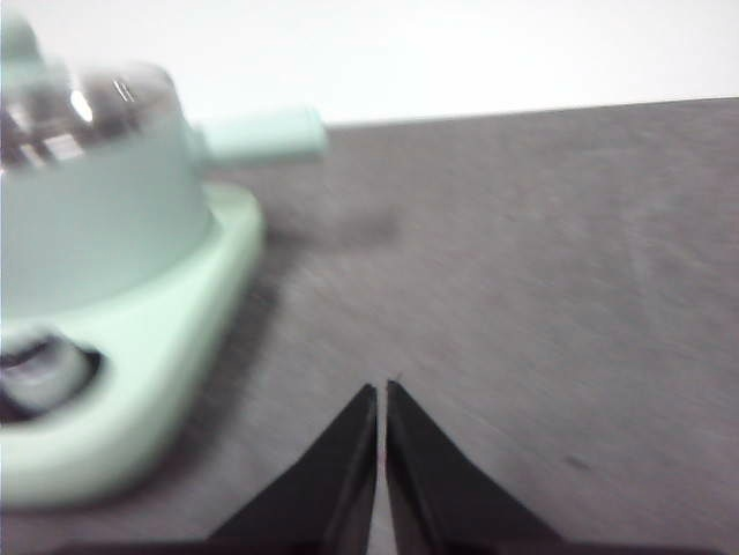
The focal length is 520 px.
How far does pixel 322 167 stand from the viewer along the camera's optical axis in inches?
23.11

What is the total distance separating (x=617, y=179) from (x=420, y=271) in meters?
0.235

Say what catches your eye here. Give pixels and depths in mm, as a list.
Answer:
- steamer (98,197): 262 mm

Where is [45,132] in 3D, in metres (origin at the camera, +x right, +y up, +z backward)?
(-0.155, 0.067, -0.243)

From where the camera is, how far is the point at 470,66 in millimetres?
655

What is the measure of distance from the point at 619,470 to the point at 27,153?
0.306 meters

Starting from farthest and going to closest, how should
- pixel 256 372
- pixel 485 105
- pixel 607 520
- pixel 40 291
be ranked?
pixel 485 105
pixel 256 372
pixel 40 291
pixel 607 520

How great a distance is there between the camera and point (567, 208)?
0.451 meters

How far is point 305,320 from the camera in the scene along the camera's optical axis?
35.1cm

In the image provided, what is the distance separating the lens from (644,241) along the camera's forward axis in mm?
395

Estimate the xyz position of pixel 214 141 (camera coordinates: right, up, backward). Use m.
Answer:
(-0.100, 0.082, -0.319)

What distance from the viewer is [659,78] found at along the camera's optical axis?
64.8cm

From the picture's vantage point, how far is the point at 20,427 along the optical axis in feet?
0.712

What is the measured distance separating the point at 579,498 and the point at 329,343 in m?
0.165

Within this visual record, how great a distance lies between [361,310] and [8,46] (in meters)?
0.246

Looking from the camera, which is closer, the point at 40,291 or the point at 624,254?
the point at 40,291

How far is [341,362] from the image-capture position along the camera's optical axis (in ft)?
1.026

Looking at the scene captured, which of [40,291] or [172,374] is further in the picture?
[40,291]
